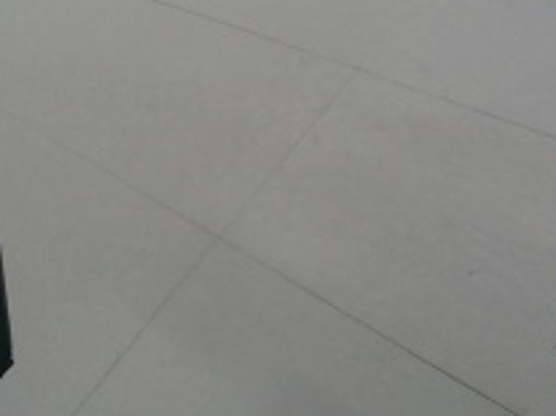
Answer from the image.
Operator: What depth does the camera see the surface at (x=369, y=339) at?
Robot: The camera is 0.181 m from the surface at (x=369, y=339).
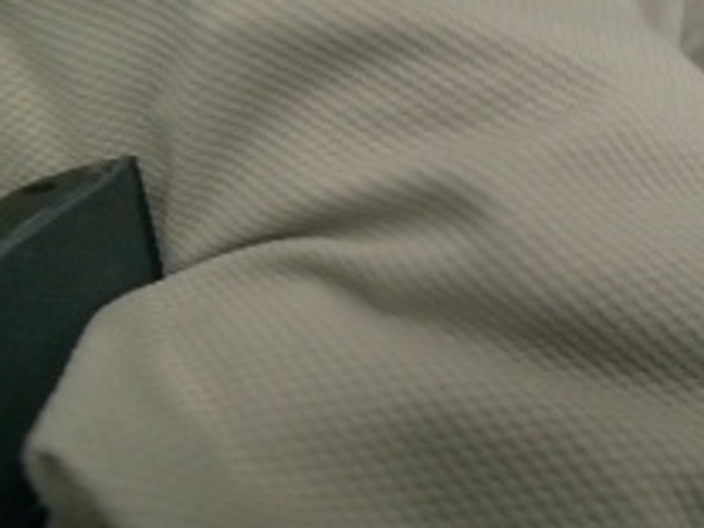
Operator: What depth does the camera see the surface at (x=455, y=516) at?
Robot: The camera is 0.069 m from the surface at (x=455, y=516).
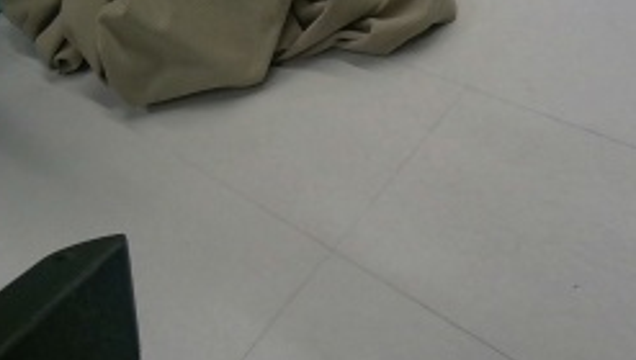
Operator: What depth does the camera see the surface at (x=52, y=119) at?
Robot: The camera is 0.300 m from the surface at (x=52, y=119).
